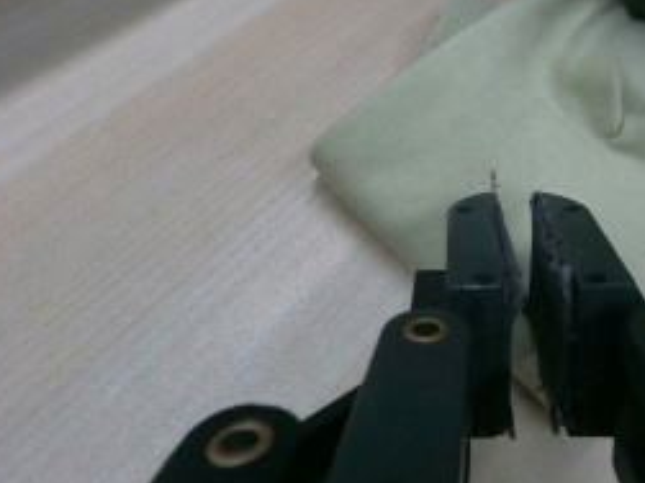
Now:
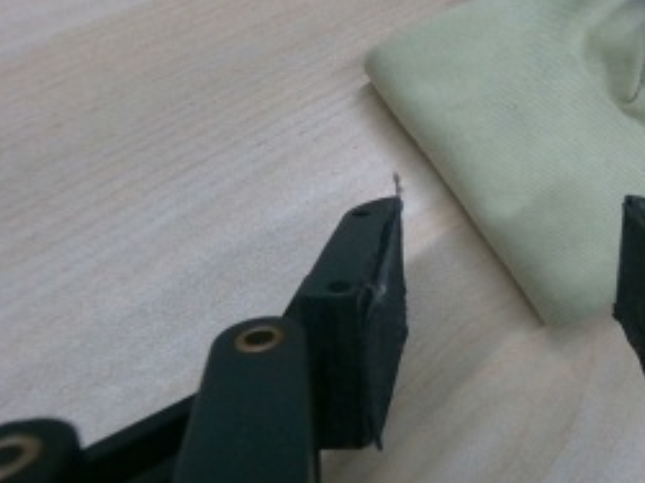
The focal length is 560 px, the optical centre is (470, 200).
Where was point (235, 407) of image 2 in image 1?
on the gripper
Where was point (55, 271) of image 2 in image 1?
[0, 478]
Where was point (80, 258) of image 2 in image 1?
[28, 455]
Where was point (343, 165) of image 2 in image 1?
[308, 276]
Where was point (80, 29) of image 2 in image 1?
out of view
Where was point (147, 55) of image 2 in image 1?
[76, 198]
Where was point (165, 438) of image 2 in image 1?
on the gripper
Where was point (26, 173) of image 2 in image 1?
out of view
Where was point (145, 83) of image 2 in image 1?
[77, 231]
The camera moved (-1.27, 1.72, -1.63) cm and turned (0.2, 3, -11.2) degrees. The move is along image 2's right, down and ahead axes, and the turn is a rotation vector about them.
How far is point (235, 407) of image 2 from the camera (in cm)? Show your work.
In image 1: it moves with the camera, so can't triangulate
Estimated depth ≈ 5.6 cm
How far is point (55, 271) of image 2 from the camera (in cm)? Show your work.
In image 1: (0, 478)
Lens distortion: small
With the camera's turn undone = (0, 478) rotated by (-0.2, -3, 11.2) degrees = (-102, 390)
Disparity in x = -102 - 55 = -157 px
Pixels from centre = -102 - 470 = -572 px
Depth = (focal length · move right - pixels from centre · move ahead) / disparity = (560 · (-1.27) - (-572) · (-1.63)) / (-157) = (-711.2 - 932.36) / (-157) = -1643.56 / (-157) = 10.5 cm
